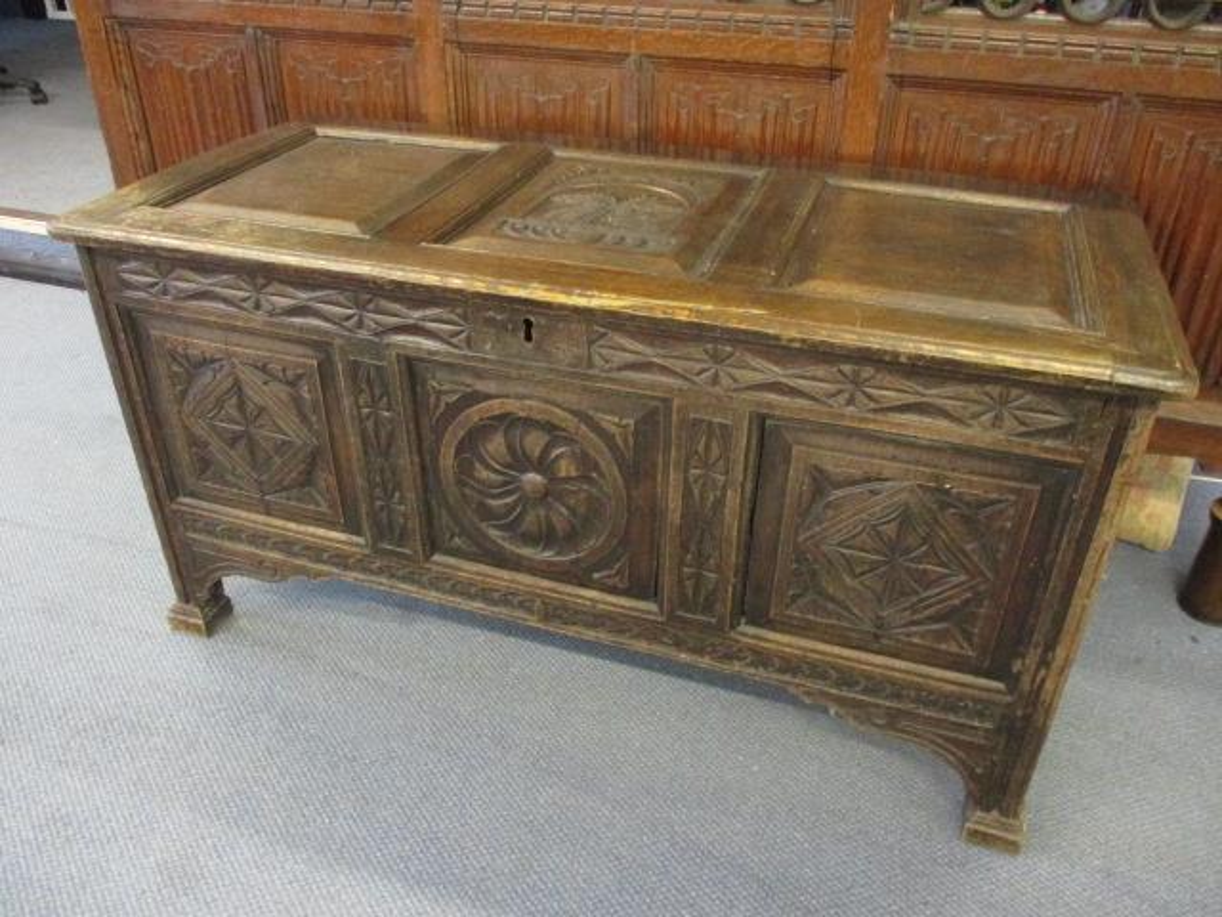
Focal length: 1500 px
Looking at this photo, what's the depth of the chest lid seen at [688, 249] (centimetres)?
177.3 centimetres
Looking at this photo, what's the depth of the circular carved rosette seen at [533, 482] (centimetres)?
186.3 centimetres
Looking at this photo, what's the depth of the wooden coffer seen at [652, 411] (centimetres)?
175.1 centimetres
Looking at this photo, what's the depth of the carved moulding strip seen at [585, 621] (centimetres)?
195.5 centimetres
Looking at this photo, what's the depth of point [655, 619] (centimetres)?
190.6 centimetres
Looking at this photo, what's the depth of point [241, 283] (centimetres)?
182.7 centimetres
